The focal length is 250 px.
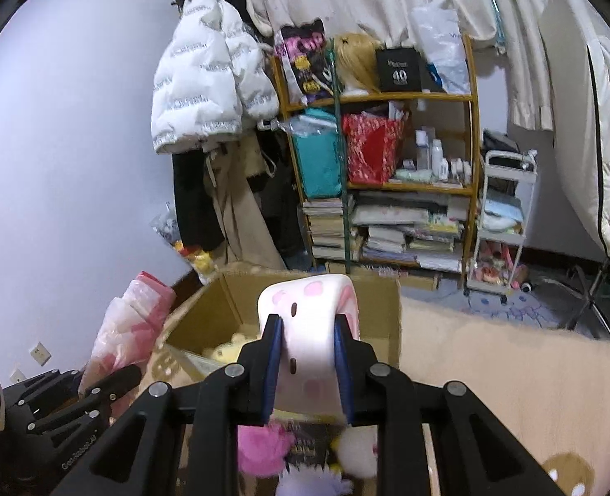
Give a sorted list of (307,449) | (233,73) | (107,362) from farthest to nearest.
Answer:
1. (233,73)
2. (307,449)
3. (107,362)

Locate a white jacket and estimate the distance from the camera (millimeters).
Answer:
[209, 74], 603 millimeters

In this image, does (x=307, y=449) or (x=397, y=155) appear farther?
(x=397, y=155)

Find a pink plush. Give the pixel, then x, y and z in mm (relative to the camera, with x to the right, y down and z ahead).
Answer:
(262, 449), at (-40, 188, 181)

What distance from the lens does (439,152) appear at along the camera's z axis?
79.8cm

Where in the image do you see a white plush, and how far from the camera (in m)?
(359, 453), 0.176 m

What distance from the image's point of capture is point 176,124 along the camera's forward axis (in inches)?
24.15

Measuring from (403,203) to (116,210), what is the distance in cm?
121.1

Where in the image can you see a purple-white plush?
(308, 494)

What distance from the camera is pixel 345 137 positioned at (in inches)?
32.32

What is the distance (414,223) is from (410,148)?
0.987 ft

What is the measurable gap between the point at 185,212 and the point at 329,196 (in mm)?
580

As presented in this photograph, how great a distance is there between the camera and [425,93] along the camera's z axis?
63.6 cm

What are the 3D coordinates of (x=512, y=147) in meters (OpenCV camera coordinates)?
(0.650, -0.323, 0.557)

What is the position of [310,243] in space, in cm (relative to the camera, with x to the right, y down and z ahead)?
(2.6, -2.0, 112.6)

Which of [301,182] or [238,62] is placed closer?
[238,62]

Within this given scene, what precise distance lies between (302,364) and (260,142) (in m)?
1.046

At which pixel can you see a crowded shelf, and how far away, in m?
(390, 181), 0.857 m

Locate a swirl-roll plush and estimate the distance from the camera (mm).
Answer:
(308, 313), 113 mm

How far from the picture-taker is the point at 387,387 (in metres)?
0.065

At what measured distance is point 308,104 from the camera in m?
0.808

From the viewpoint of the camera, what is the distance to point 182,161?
861mm

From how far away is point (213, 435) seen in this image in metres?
0.046
